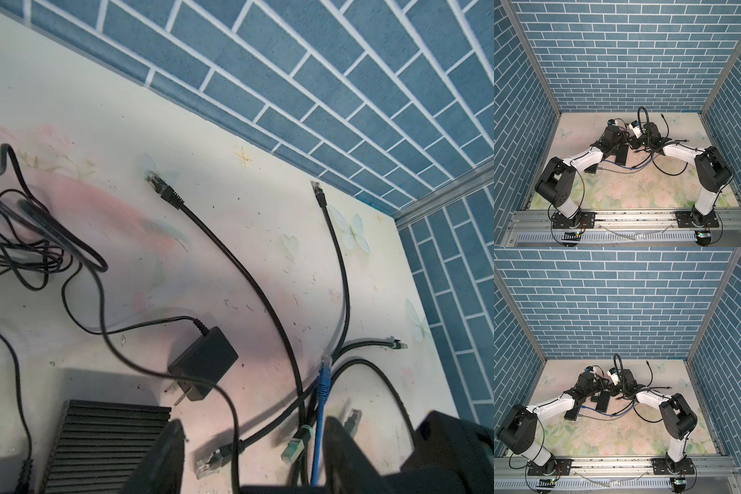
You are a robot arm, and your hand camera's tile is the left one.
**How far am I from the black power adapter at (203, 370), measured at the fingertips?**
Approx. 14.5 cm.

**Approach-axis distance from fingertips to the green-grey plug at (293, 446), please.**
Approx. 10.4 cm.

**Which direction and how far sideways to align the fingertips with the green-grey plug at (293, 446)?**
Right by 4.3 cm.

